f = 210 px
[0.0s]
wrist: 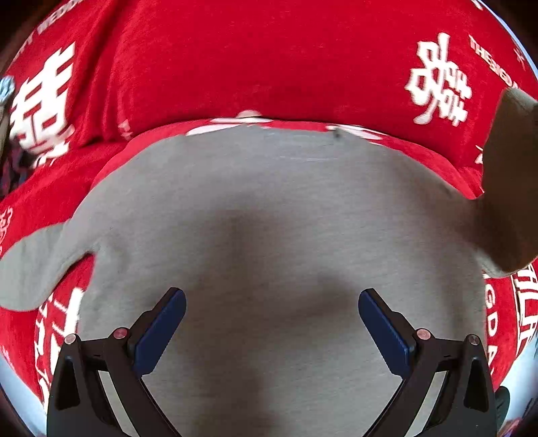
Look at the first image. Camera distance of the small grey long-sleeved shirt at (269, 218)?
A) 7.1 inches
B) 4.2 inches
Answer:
A) 7.1 inches
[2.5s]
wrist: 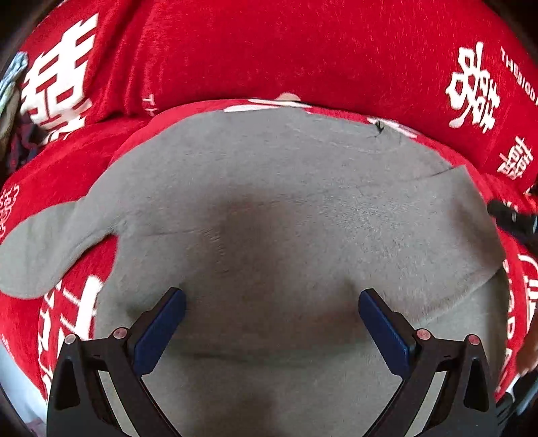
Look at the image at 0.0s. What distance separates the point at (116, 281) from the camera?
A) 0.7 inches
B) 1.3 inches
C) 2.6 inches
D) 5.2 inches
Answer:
D) 5.2 inches
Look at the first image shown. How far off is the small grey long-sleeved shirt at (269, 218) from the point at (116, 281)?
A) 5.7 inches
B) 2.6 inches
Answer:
A) 5.7 inches
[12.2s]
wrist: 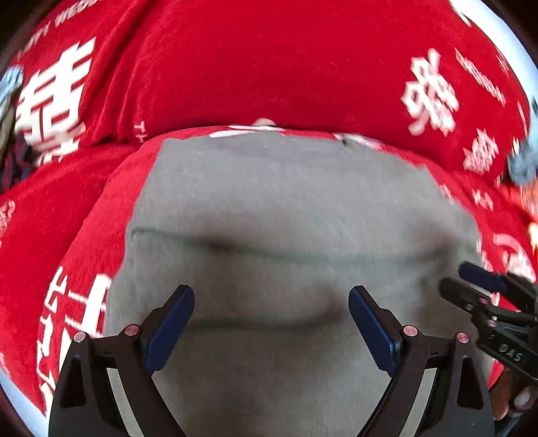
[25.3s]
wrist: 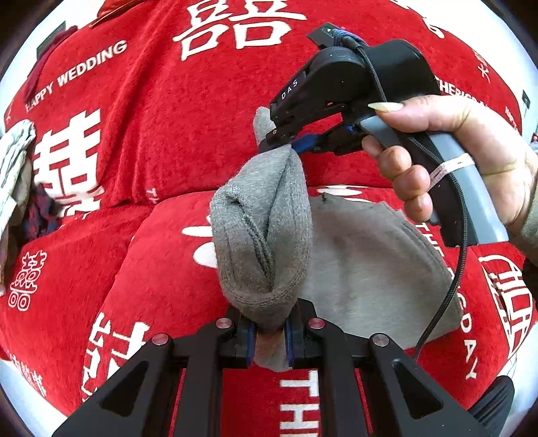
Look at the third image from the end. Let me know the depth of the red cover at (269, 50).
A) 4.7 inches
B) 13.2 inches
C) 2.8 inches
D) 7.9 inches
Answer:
D) 7.9 inches
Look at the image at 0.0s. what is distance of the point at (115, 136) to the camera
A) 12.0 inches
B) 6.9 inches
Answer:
A) 12.0 inches
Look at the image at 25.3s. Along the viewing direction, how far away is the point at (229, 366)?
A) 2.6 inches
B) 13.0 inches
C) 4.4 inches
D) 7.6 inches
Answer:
A) 2.6 inches
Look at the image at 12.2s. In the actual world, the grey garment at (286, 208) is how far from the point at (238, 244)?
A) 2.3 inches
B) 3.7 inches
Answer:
A) 2.3 inches
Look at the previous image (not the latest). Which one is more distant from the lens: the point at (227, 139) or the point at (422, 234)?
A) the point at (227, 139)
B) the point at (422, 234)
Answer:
A) the point at (227, 139)
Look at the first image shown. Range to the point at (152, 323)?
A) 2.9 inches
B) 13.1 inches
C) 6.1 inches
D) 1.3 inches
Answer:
A) 2.9 inches
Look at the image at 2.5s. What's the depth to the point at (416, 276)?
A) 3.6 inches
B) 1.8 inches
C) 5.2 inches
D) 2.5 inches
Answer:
C) 5.2 inches
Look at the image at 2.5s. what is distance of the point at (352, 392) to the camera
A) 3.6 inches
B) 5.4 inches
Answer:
A) 3.6 inches
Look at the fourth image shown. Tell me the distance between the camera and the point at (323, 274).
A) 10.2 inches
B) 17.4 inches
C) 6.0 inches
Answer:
A) 10.2 inches
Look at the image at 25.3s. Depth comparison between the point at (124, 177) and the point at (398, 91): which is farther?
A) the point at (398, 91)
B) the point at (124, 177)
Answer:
B) the point at (124, 177)
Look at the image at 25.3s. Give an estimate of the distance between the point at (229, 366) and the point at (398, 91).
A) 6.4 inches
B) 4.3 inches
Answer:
A) 6.4 inches
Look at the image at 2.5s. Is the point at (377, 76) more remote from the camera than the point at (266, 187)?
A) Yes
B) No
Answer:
A) Yes
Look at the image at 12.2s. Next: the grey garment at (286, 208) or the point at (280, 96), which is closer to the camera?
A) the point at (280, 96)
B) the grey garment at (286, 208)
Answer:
B) the grey garment at (286, 208)
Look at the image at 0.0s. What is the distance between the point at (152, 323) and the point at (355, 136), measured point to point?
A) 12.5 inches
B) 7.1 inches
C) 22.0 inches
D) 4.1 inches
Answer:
A) 12.5 inches
